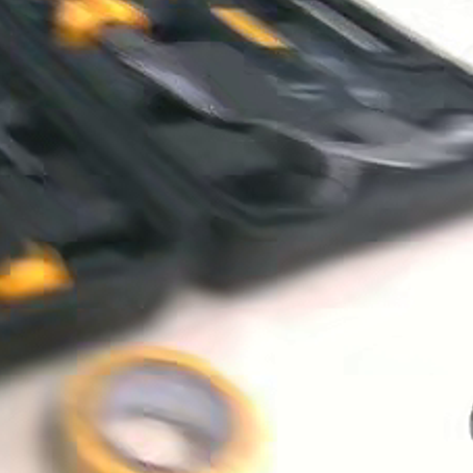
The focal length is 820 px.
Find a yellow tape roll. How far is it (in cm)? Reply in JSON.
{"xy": [159, 434], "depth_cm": 20.5}
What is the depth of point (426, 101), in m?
0.336
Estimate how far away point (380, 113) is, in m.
0.315
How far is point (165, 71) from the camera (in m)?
0.298
